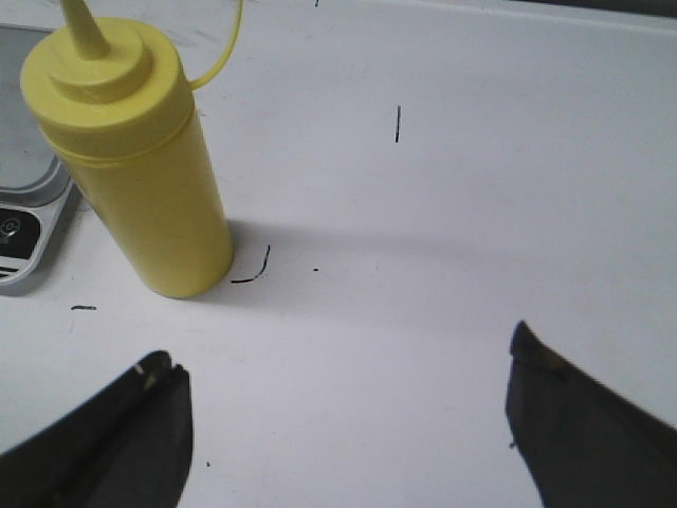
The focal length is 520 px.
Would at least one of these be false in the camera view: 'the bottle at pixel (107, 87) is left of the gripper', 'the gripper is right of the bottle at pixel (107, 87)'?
no

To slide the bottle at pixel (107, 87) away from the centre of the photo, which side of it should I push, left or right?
right

